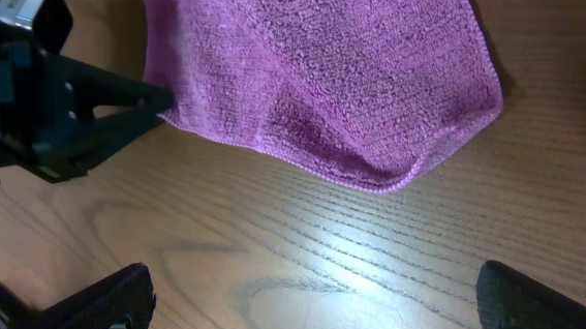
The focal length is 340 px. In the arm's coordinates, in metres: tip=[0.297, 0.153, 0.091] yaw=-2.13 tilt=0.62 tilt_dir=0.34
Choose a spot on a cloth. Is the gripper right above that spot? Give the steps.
Cloth: at (330, 73)
Spot straight below the gripper: (402, 218)
Error right in the picture ≈ -0.038 m
Error up in the picture ≈ 0.080 m
Picture right, in the arm's axes = (cos(yaw), sin(yaw)) = (cos(-2.13), sin(-2.13)) = (-0.531, -0.848)
Picture up, in the arm's axes = (-sin(yaw), cos(yaw)) = (0.848, -0.531)
Move = error right · picture right + error up · picture up = -0.038 · (-0.531, -0.848) + 0.080 · (0.848, -0.531) = (0.088, -0.010) m
New position = tip + move = (0.297, 0.153) + (0.088, -0.010) = (0.385, 0.143) m
Distance to move = √(0.088² + (-0.010)²) = 0.089 m
Lined up (within 0.02 m)? 0.089 ≥ 0.02, so no
